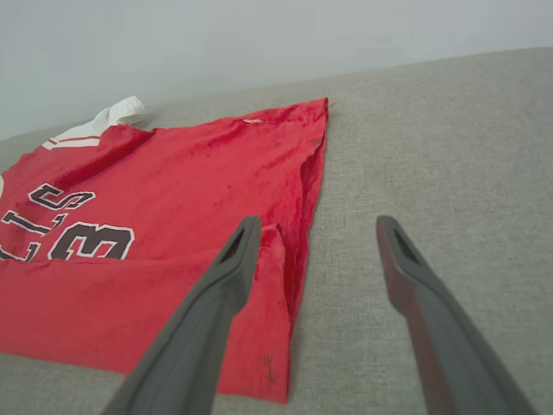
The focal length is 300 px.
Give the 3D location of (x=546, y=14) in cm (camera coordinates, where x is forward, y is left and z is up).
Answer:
(38.0, -41.0, 29.7)

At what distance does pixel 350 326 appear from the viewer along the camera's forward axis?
0.531 ft

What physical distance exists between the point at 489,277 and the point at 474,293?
1.4 centimetres

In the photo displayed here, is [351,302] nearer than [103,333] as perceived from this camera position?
Yes

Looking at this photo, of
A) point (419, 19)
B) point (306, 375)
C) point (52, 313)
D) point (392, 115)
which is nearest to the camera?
point (306, 375)

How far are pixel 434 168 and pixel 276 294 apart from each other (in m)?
0.150

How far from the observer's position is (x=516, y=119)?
22.0cm

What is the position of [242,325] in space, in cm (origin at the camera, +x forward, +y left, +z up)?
(17.3, 2.0, -6.8)

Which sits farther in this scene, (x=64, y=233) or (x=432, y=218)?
(x=64, y=233)

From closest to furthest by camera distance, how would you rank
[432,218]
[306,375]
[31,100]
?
[306,375] → [432,218] → [31,100]

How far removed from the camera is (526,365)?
0.125m

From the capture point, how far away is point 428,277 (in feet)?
0.238

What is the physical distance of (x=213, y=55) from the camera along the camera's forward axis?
54.1 cm

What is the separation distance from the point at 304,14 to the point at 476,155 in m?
0.384

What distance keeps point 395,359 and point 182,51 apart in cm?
58.6

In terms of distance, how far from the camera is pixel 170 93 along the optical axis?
0.616 meters

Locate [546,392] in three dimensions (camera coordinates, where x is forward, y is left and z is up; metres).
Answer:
(0.117, -0.127, -0.088)

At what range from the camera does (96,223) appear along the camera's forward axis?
28.3 cm

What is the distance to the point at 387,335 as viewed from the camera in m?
0.153

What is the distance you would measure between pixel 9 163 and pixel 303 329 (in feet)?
1.704

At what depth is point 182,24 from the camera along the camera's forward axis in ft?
1.673

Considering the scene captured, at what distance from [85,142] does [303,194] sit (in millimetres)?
313
